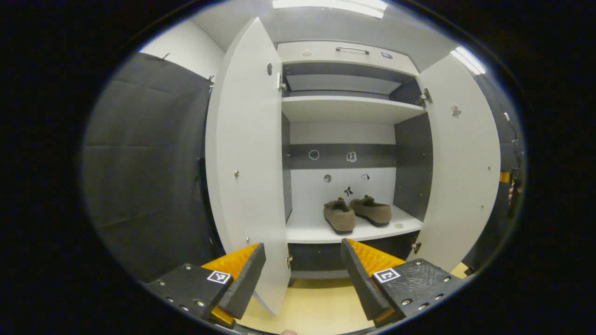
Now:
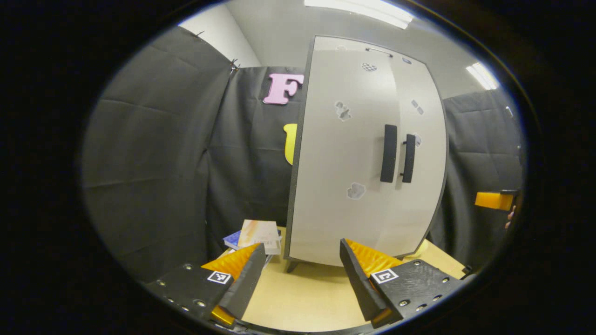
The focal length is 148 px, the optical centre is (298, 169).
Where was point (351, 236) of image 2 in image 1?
hidden
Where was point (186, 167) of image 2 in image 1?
[182, 195]
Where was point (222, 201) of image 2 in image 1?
hidden
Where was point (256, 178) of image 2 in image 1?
hidden
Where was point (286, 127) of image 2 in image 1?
hidden
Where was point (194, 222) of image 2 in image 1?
[201, 245]
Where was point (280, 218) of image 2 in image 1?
hidden
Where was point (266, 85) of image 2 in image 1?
hidden
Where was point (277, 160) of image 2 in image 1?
hidden
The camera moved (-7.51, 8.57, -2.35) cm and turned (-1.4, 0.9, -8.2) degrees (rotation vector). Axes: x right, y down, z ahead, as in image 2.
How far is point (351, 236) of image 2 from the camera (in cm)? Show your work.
Same point in image 1: hidden, so can't triangulate
Depth by eye ≈ 40.1 cm
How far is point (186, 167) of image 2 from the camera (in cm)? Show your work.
Same point in image 1: (182, 195)
Lens distortion: too large to triangulate
Depth by eye ≈ 76.7 cm
